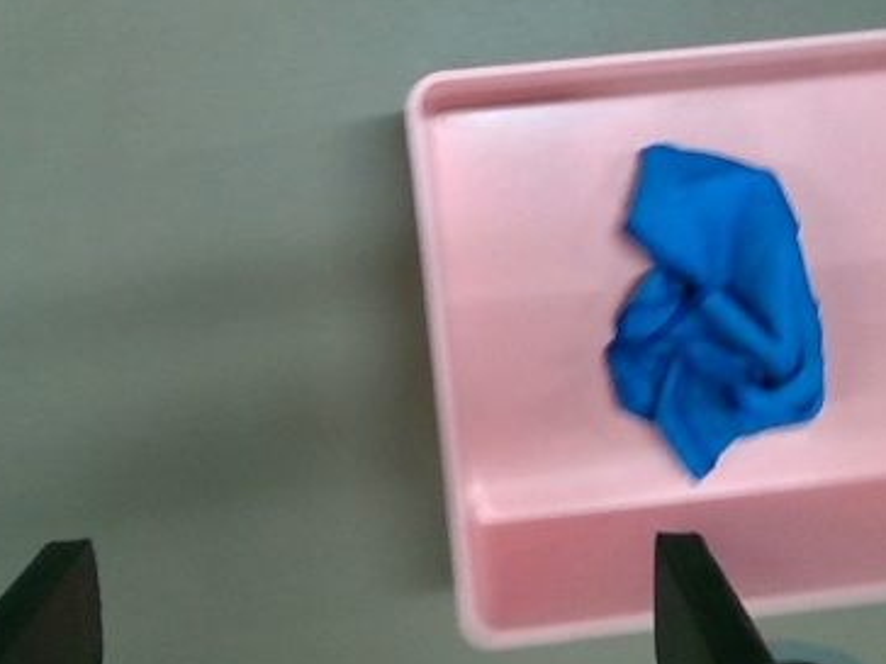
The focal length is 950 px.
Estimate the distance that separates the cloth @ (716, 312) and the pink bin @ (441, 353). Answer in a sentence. The distance is about 13.5 cm.
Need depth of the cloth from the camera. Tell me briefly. Close to 43.9 cm.
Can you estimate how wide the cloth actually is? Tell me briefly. Probably around 9.1 cm.
